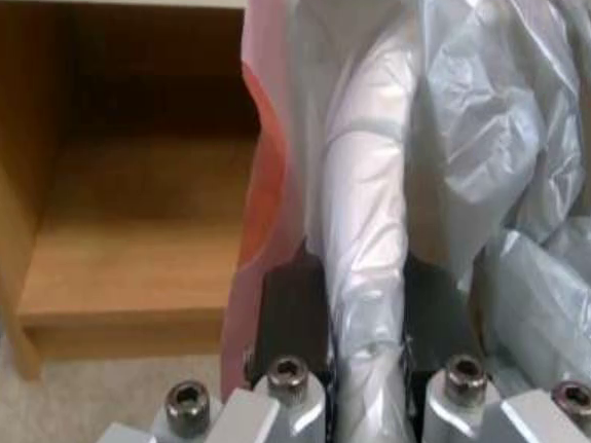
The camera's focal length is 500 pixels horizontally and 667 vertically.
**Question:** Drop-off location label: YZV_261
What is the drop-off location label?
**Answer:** YZV_261

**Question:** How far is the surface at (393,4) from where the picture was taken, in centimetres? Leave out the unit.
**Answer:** 13.0

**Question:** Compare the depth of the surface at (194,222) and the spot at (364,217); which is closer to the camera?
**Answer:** spot at (364,217)

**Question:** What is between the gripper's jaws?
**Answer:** Bunched-up translucent plastic

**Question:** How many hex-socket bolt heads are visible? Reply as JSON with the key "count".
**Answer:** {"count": 4}

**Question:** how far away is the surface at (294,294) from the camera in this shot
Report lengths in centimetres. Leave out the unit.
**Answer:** 11.6

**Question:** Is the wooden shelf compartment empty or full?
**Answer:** The wooden shelf compartment looks empty.

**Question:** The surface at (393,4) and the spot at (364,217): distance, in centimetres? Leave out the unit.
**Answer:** 4.6

